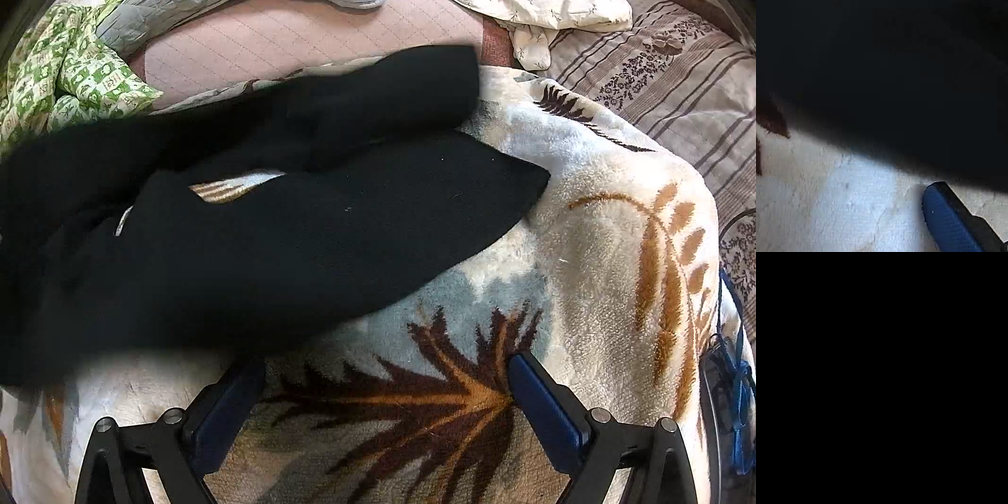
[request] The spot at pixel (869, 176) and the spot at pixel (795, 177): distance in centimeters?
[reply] 2.9 cm
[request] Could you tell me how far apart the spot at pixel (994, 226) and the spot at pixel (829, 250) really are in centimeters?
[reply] 6.8 cm
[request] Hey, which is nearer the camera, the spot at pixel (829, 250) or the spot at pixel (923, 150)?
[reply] the spot at pixel (829, 250)
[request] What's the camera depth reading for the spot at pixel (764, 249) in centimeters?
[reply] 9.2 cm
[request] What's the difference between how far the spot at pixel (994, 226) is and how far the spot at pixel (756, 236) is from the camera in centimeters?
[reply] 2.2 cm
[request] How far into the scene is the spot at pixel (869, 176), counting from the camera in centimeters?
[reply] 11.8 cm
